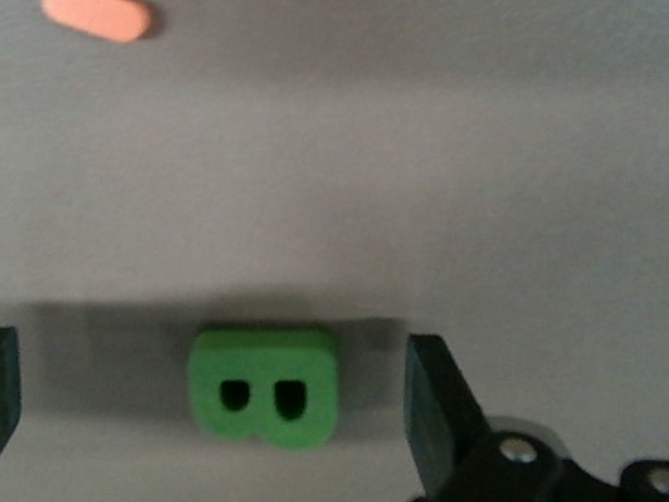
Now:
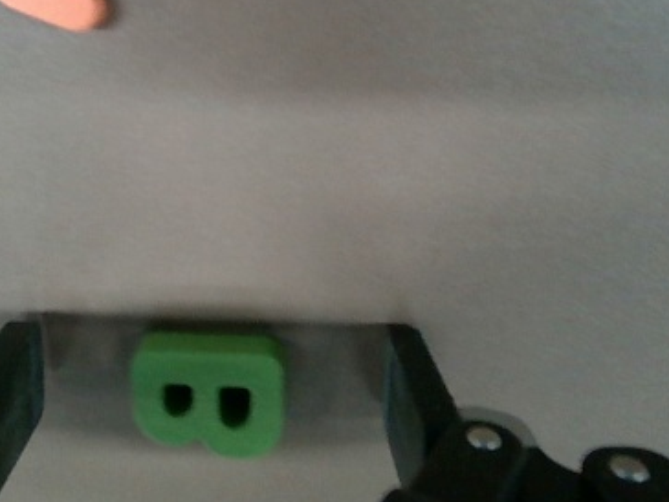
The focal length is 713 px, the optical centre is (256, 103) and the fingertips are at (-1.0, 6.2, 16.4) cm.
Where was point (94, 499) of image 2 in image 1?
[153, 496]
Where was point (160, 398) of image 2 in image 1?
[218, 394]
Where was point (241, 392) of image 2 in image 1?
[296, 385]
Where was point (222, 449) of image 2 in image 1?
[280, 442]
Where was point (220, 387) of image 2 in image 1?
[276, 381]
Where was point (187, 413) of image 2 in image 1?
[245, 407]
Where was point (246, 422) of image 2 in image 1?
[302, 414]
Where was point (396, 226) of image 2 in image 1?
[437, 216]
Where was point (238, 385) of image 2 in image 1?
[294, 378]
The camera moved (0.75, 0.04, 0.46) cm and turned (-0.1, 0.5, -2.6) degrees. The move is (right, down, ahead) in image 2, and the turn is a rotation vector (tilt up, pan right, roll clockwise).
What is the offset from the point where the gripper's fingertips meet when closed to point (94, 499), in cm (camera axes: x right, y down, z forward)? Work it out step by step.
In image 1: (153, 496)
Lens distortion: small
With the camera's turn undone = (153, 496) rotated by (0.1, -0.5, 2.6) degrees = (129, 490)
Disparity in x = 129 - 94 = 35 px
Pixels from centre = 129 - 256 = -127 px
Depth = (focal length * move right - pixels from centre * move ahead) / disparity = (713 * 0.75 - (-127) * 0.46) / 35 = (534.75 - (-58.42)) / 35 = 593.17 / 35 = 16.9 cm
Right of the camera = (x - centre x) * depth / focal length = (94 - 256) * 16.9 / 713 = -3.8 cm
Down from the camera = (y - centre y) * depth / focal length = (499 - 103) * 16.9 / 713 = 9.4 cm
From the fingertips = (right, down, depth) - fingertips = (-3.8, 9.4, 16.9) - (-1.0, 6.2, 16.4) = (-2.8, 3.2, 0.5) cm
If I closed now, would that point be between the fingertips? no
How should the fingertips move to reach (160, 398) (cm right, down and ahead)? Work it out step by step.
In image 1: (218, 394)
Lens distortion: small
With the camera's turn undone = (218, 394) rotated by (0.1, -0.5, 2.6) degrees = (199, 391)
Disparity in x = 199 - 160 = 39 px
Pixels from centre = 199 - 256 = -57 px
Depth = (focal length * move right - pixels from centre * move ahead) / disparity = (713 * 0.75 - (-57) * 0.46) / 39 = (534.75 - (-26.22)) / 39 = 560.97 / 39 = 14.4 cm
Right of the camera = (x - centre x) * depth / focal length = (160 - 256) * 14.4 / 713 = -1.9 cm
Down from the camera = (y - centre y) * depth / focal length = (398 - 103) * 14.4 / 713 = 6.0 cm
From the fingertips = (right, down, depth) - fingertips = (-1.9, 6.0, 14.4) - (-1.0, 6.2, 16.4) = (-0.9, -0.2, -2.0) cm
If I closed now, would that point be between the fingertips? yes
